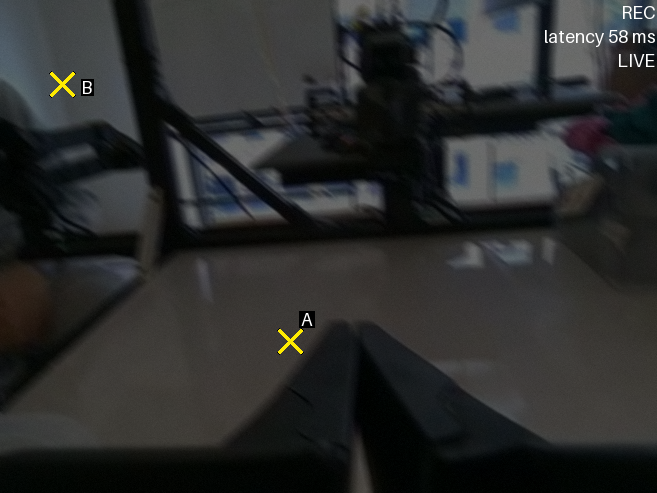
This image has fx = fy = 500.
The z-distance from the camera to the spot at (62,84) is 269.2 cm.
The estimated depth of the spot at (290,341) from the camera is 47.8 cm.
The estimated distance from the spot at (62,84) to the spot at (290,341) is 279.4 cm.
